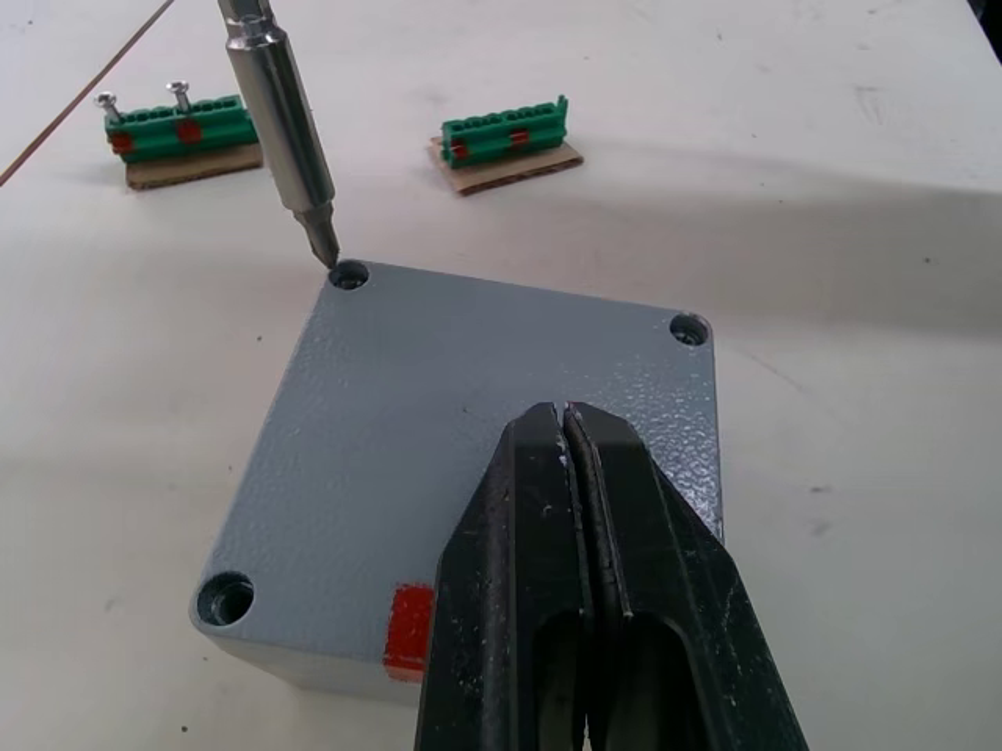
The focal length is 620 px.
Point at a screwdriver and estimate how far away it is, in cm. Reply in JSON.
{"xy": [259, 47], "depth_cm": 8.9}
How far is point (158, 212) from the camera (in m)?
0.200
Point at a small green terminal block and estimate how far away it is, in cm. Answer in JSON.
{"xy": [481, 140], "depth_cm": 21.8}
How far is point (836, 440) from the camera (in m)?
0.174
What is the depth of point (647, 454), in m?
0.079
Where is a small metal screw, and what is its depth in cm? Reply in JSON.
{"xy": [179, 86], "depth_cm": 19.5}
